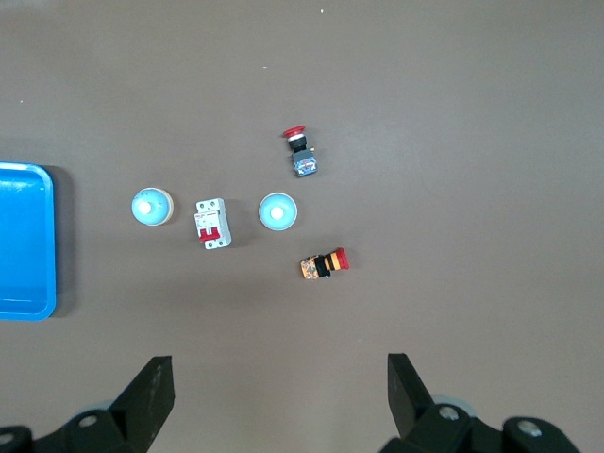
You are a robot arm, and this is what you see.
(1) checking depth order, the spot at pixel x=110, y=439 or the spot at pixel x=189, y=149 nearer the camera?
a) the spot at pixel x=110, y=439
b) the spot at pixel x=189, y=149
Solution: a)
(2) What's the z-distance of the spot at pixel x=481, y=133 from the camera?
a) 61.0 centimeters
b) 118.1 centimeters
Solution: a)
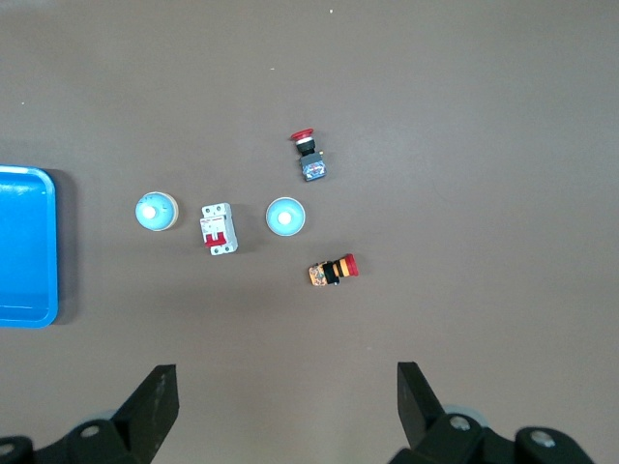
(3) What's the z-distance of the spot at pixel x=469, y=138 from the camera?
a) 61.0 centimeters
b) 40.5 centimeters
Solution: a)
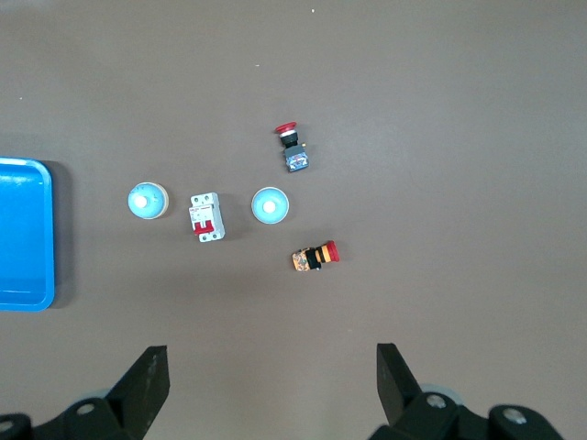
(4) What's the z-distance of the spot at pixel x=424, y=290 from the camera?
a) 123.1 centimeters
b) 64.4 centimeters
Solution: b)
